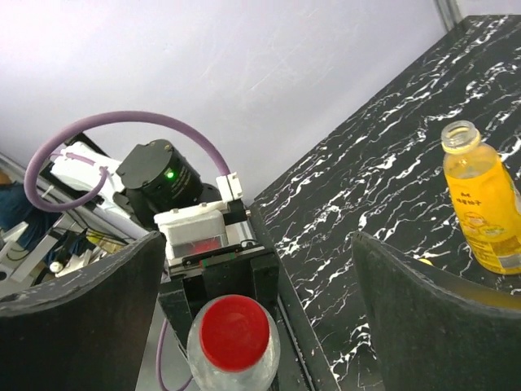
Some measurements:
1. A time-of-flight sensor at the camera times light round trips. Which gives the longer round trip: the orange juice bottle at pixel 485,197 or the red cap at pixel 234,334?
The orange juice bottle
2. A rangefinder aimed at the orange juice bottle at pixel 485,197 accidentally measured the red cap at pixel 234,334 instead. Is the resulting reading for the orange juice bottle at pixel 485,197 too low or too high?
Too low
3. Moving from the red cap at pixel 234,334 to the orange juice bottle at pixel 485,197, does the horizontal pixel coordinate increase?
Yes
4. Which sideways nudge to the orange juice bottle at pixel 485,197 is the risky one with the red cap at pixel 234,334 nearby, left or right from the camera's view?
Left
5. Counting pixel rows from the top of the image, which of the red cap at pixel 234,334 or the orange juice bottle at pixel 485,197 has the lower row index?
The orange juice bottle
